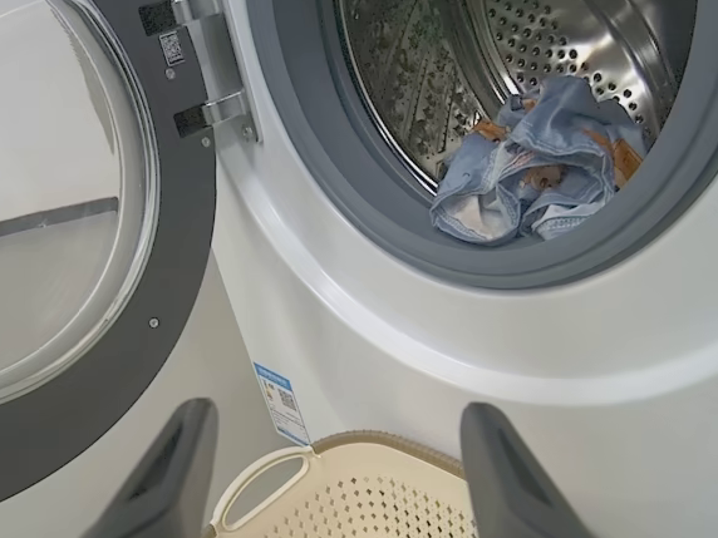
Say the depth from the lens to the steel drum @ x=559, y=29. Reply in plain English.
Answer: The distance between the lens and the steel drum @ x=559, y=29 is 24.7 inches.
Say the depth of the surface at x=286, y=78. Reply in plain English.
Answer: The distance between the lens and the surface at x=286, y=78 is 17.8 inches.
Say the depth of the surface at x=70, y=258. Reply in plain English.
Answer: The distance between the lens and the surface at x=70, y=258 is 17.7 inches.
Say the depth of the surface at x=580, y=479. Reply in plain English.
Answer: The distance between the lens and the surface at x=580, y=479 is 15.7 inches.
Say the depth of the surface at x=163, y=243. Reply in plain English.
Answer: The distance between the lens and the surface at x=163, y=243 is 19.0 inches.
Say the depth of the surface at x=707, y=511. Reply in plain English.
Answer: The distance between the lens and the surface at x=707, y=511 is 13.5 inches.
